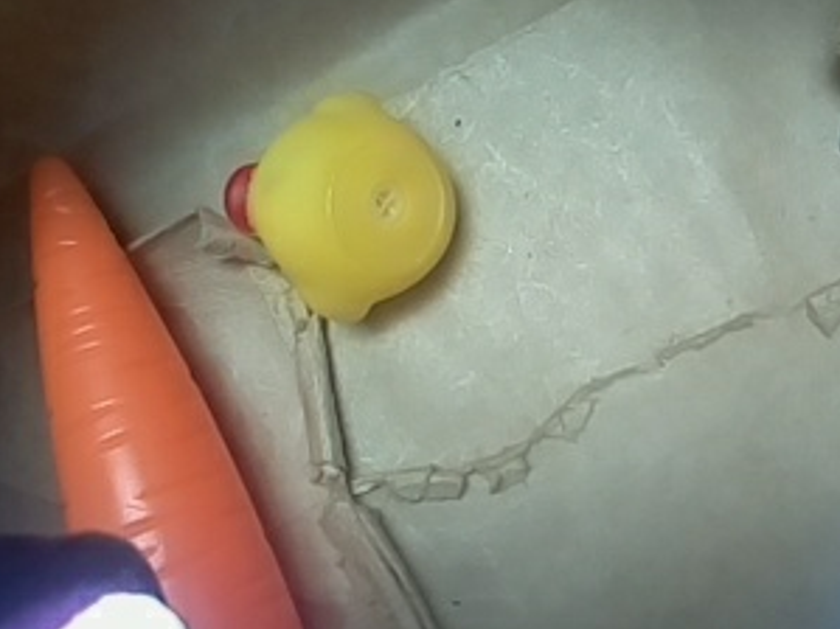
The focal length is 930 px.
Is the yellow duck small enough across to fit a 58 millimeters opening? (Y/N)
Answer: Y.
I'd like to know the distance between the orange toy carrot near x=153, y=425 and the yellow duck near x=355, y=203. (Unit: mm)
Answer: 45 millimeters.
